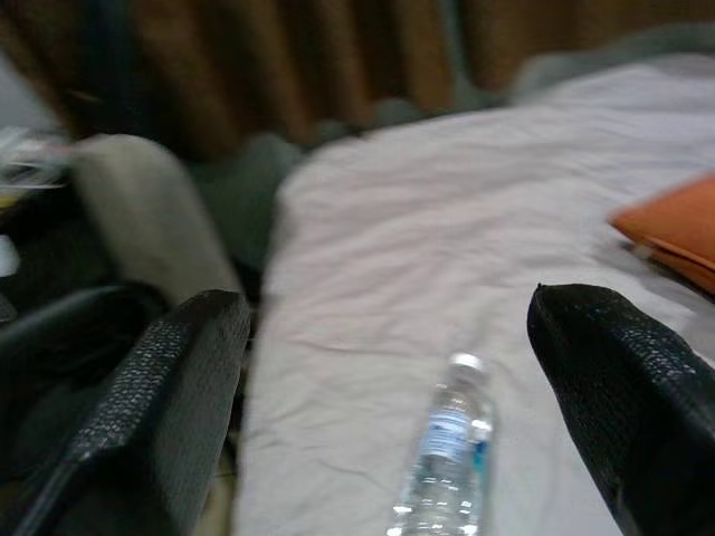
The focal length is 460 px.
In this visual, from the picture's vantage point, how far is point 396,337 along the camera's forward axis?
0.51m

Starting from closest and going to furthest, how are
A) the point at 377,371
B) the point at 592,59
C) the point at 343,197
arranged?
the point at 377,371, the point at 343,197, the point at 592,59

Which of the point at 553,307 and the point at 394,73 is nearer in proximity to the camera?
the point at 553,307

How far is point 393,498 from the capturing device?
1.208 ft

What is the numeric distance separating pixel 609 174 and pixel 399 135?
1.396 feet

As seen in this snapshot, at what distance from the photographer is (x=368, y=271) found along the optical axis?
63.3 centimetres

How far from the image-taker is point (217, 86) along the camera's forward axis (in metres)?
0.92

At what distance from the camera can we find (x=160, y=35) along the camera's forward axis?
0.85 metres

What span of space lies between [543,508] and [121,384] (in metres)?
0.36

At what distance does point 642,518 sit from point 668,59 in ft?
3.77

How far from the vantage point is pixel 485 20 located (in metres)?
0.85

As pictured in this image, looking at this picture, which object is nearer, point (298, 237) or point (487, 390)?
point (487, 390)

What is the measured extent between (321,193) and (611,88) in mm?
619

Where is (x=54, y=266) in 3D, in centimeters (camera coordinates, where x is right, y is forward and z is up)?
(-59.2, 87.3, 0.1)

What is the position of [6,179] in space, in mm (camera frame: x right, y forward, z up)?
(-714, 911, 176)

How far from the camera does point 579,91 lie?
3.061ft

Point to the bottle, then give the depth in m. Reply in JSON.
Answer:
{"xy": [448, 463], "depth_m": 0.362}

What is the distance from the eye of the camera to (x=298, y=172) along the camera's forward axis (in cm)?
96.5
